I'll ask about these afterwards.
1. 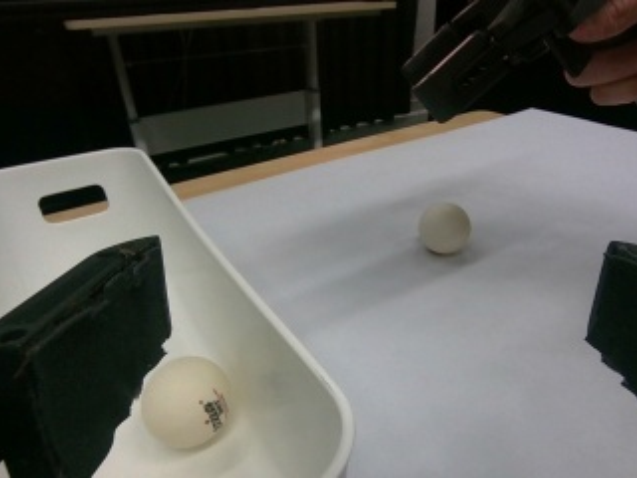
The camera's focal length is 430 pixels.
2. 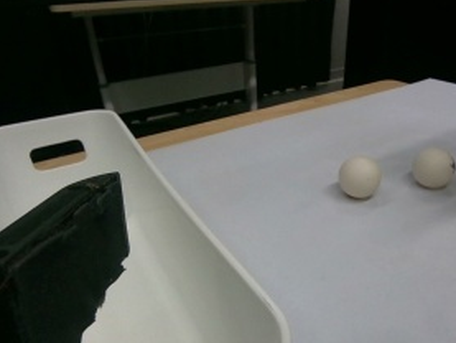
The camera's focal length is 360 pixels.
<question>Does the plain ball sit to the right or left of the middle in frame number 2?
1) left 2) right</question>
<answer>2</answer>
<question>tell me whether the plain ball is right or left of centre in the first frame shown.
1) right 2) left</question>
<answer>1</answer>
